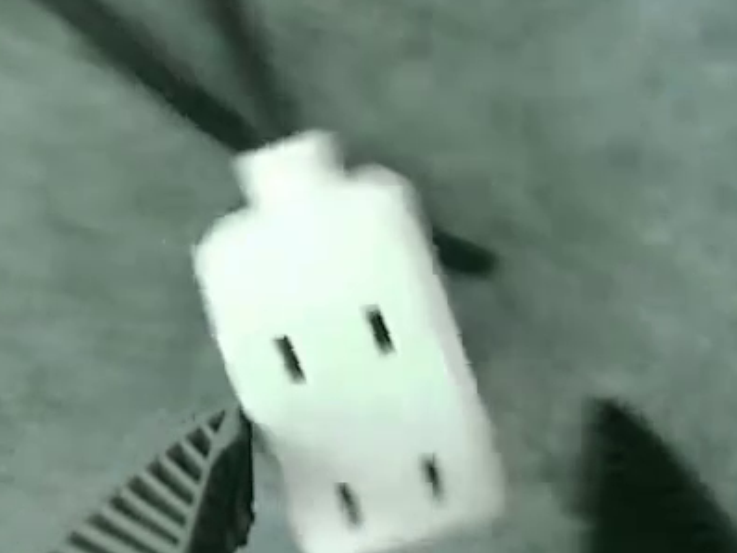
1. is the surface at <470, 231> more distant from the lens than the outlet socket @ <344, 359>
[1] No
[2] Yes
2
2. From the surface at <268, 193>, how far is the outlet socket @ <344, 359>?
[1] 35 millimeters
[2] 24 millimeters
2
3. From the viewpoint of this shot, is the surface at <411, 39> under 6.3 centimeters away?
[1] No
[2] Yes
1
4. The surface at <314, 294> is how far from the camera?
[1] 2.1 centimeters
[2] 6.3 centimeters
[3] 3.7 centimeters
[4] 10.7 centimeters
4
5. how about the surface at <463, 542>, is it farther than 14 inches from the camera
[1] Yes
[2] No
2
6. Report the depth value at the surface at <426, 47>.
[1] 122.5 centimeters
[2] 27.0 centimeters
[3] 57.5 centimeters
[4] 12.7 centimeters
4
